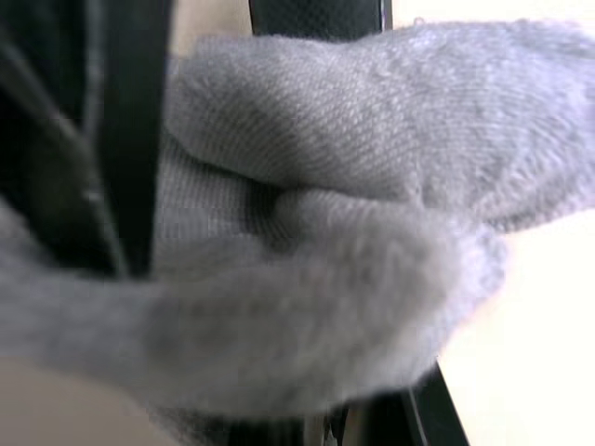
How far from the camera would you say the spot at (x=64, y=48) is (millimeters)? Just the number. 65
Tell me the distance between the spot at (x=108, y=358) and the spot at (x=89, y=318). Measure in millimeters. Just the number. 10
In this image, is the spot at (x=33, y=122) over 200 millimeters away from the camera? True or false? false
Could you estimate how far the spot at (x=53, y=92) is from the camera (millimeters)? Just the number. 68
